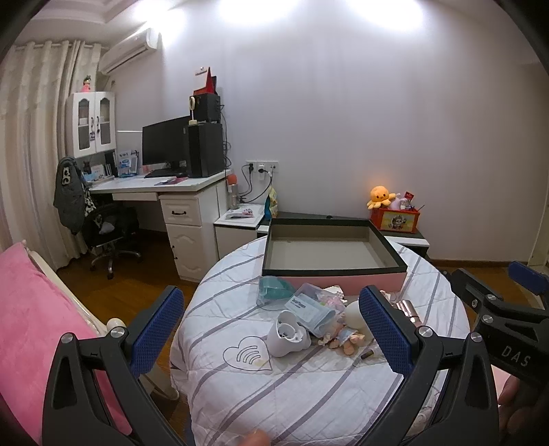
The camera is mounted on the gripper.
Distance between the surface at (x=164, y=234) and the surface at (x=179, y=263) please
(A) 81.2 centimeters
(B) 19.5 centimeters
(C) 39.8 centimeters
(A)
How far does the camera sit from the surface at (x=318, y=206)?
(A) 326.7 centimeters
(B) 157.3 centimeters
(B)
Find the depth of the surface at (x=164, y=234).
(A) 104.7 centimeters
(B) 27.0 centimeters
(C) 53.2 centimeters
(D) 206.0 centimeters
(D)
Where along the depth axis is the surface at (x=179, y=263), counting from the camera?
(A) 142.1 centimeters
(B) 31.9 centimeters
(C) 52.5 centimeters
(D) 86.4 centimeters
(A)
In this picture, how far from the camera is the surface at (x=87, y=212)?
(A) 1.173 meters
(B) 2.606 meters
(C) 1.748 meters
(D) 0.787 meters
(A)
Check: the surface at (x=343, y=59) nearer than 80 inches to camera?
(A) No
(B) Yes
(B)
